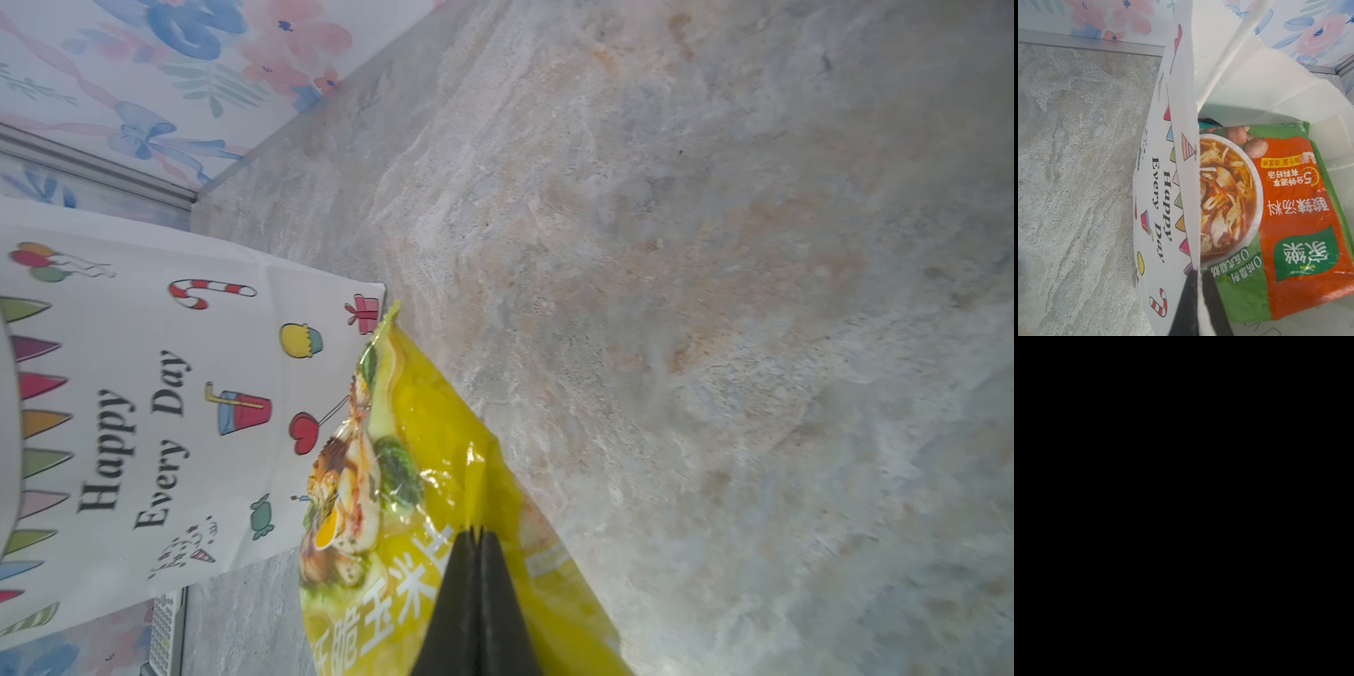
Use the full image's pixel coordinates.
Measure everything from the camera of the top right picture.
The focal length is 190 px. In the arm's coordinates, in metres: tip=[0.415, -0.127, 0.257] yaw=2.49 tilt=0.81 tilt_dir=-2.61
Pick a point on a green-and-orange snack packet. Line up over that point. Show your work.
Green-and-orange snack packet: pixel (1296, 221)
Going straight down, the gripper lands at: (1147, 243)
Error right in the picture ~ 0.080 m
Error up in the picture ~ 0.027 m
Picture right, in the arm's axes = (cos(yaw), sin(yaw)) = (cos(2.49), sin(2.49)) = (-0.795, 0.606)
Picture up, in the arm's axes = (-sin(yaw), cos(yaw)) = (-0.606, -0.795)
Move = error right * picture right + error up * picture up = 0.080 * (-0.795, 0.606) + 0.027 * (-0.606, -0.795) = (-0.080, 0.027) m
Target = tip + move = (0.415, -0.127) + (-0.080, 0.027) = (0.335, -0.100) m
Distance to move = sqrt((-0.080)**2 + 0.027**2) = 0.084 m
Lined up before moving (within 0.02 m)? 0.084 >= 0.02, so no
